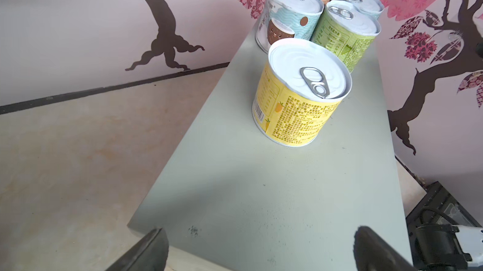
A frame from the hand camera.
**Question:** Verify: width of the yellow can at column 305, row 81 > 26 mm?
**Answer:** yes

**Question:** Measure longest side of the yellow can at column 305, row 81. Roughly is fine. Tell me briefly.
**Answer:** About 94 mm.

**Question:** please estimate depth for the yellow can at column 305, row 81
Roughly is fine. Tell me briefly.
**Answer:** It's about 161 mm away.

